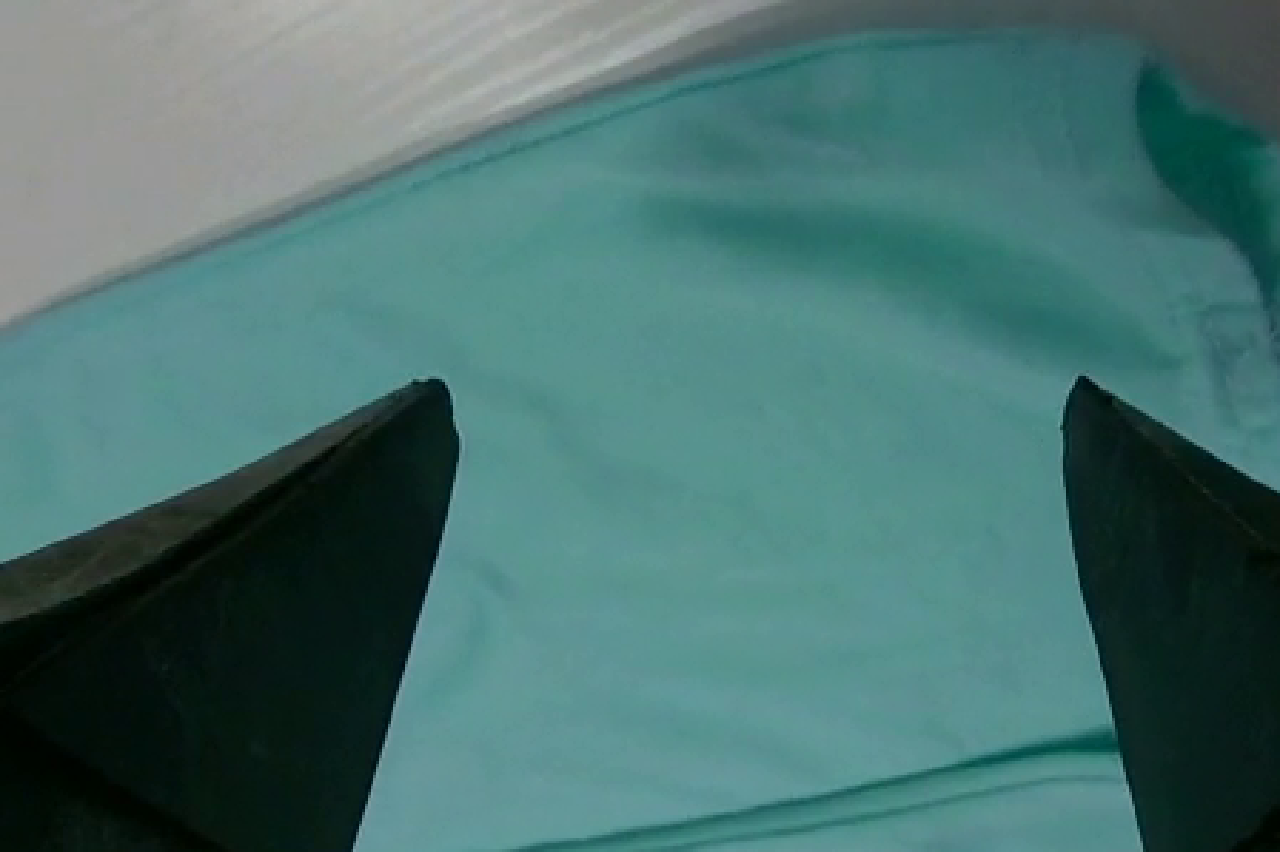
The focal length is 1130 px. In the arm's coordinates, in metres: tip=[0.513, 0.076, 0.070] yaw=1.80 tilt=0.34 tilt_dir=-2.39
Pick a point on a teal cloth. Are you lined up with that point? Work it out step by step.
Teal cloth: pixel (754, 693)
Where the gripper would land: (814, 225)
Gap right in the picture ≈ -0.014 m
Gap up in the picture ≈ -0.132 m
Picture right, in the arm's axes = (cos(yaw), sin(yaw)) = (cos(1.80), sin(1.80)) = (-0.227, 0.974)
Picture up, in the arm's axes = (-sin(yaw), cos(yaw)) = (-0.974, -0.227)
Move = gap right * picture right + gap up * picture up = -0.014 * (-0.227, 0.974) + (-0.132) * (-0.974, -0.227) = (0.132, 0.016) m
New position = tip + move = (0.513, 0.076) + (0.132, 0.016) = (0.645, 0.092) m
Distance to move = sqrt(0.132^2 + 0.016^2) = 0.133 m
Lined up (within 0.02 m)? 0.133 >= 0.02, so no
